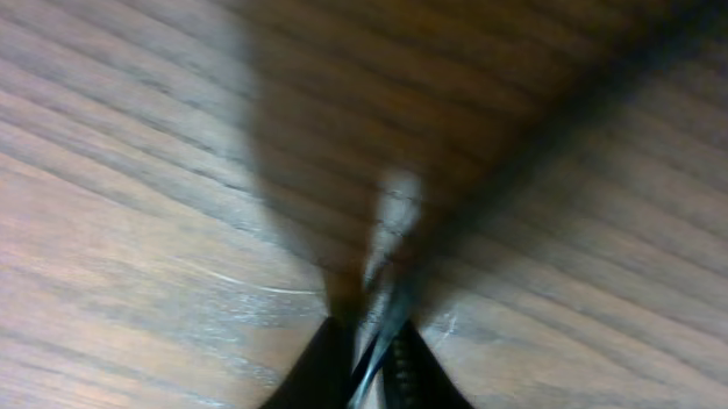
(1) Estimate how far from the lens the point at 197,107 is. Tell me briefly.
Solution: The camera is separated from the point at 197,107 by 0.068 m.
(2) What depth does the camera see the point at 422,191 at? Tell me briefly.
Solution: The point at 422,191 is at a depth of 0.073 m.
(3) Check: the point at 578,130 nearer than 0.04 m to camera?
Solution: no
